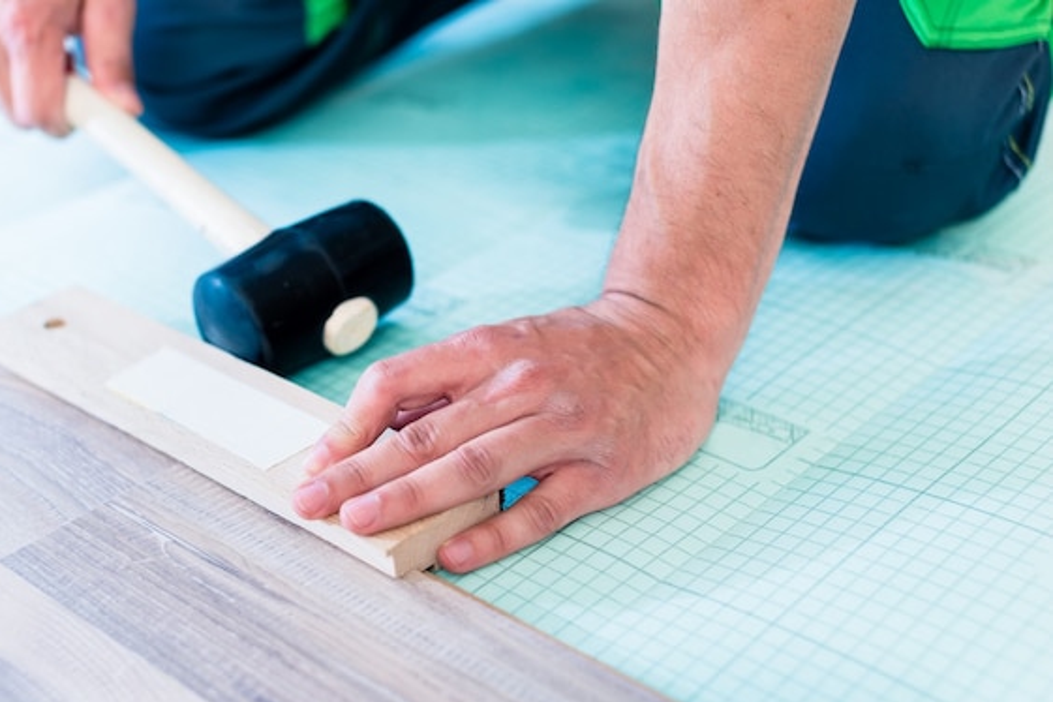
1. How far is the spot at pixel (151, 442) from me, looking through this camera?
~33.2 inches
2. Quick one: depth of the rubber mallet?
~35.2 inches
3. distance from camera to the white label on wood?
~33.4 inches
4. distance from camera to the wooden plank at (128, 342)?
~35.8 inches
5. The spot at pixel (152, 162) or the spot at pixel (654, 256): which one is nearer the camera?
the spot at pixel (654, 256)
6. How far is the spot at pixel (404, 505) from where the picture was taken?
~29.7 inches
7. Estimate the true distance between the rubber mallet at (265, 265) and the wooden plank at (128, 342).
~3.2 inches
